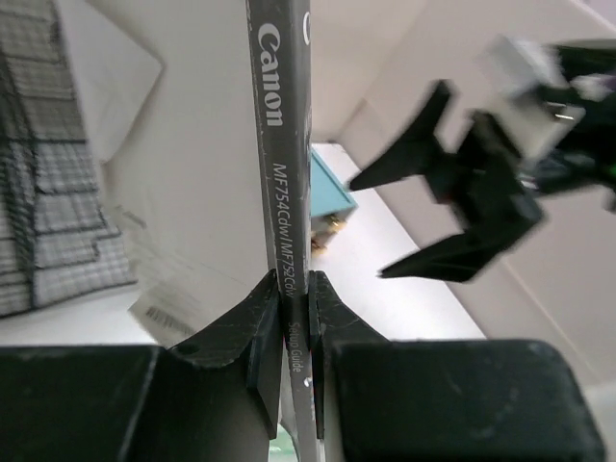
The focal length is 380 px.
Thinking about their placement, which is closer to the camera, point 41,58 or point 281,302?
point 281,302

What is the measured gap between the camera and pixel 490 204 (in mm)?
274

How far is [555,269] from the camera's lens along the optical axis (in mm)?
745

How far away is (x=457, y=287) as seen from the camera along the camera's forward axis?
892 millimetres

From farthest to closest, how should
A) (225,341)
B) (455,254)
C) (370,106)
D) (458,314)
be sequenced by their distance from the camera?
1. (370,106)
2. (458,314)
3. (455,254)
4. (225,341)

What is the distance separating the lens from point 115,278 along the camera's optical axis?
0.517 metres

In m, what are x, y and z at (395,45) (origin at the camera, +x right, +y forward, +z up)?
(0.204, 0.903, 0.461)

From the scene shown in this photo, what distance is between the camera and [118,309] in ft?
1.622

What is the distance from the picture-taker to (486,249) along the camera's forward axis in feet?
0.904

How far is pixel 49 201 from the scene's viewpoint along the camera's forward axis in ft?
1.760

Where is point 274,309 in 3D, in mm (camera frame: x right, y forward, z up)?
(-10, 106, -21)

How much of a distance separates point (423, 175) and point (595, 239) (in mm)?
543

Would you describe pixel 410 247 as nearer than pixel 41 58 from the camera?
No

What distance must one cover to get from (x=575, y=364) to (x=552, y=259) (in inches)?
8.36

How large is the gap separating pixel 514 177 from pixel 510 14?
662mm

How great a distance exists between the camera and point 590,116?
274 millimetres

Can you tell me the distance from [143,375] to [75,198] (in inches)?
24.74
